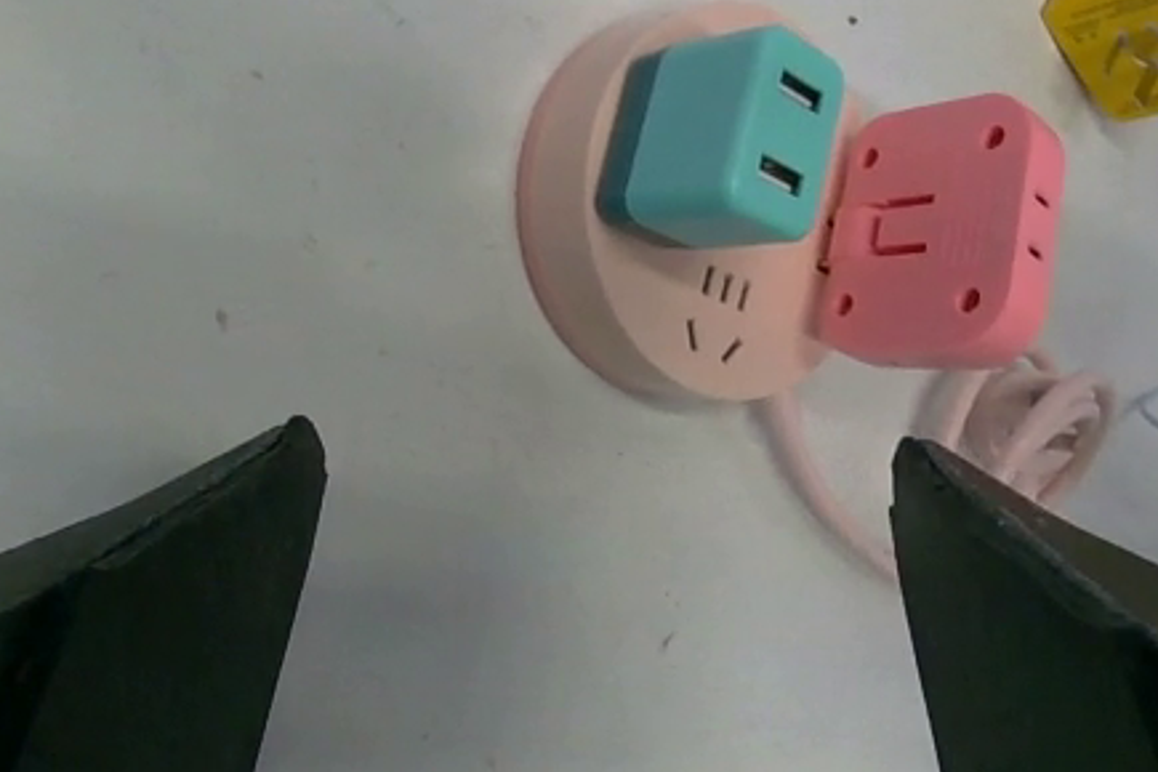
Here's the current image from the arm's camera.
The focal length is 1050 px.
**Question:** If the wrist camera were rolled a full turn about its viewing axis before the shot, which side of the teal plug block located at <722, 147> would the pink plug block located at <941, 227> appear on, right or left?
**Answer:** right

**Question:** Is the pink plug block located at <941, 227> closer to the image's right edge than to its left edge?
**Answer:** yes

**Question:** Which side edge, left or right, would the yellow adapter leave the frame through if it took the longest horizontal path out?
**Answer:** left

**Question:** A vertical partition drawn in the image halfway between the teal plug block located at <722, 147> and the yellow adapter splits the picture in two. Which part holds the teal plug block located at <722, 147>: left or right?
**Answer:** left

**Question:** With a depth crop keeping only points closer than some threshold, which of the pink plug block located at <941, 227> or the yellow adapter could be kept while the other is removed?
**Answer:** the pink plug block

